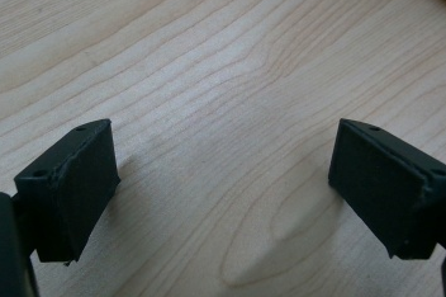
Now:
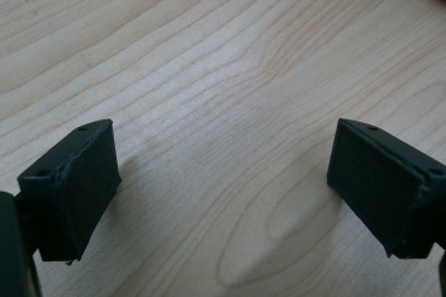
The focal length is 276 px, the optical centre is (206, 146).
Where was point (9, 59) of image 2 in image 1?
[14, 56]
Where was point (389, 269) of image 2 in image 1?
[393, 271]
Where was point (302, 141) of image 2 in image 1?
[306, 142]
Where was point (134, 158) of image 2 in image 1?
[139, 156]
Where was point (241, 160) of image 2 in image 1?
[245, 160]
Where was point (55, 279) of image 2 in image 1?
[59, 277]
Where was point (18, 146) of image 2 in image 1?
[22, 143]
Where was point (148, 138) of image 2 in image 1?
[153, 137]
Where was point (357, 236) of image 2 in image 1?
[361, 238]
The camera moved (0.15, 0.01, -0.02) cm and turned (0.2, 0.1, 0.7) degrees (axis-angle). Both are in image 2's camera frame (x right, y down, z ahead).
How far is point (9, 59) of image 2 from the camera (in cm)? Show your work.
In image 1: (14, 56)
Lens distortion: small
With the camera's turn undone = (14, 56) rotated by (-0.2, -0.1, -0.7) degrees = (12, 59)
Parallax in x = 12 - 9 = 3 px, too small to triangulate
Depth by eye ≈ 12.4 cm
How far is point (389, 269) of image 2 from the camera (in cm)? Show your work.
In image 1: (393, 271)
Lens distortion: small
With the camera's turn undone = (393, 271) rotated by (-0.2, -0.1, -0.7) degrees = (394, 270)
Parallax in x = 394 - 389 = 5 px, too small to triangulate
Depth by eye ≈ 9.4 cm
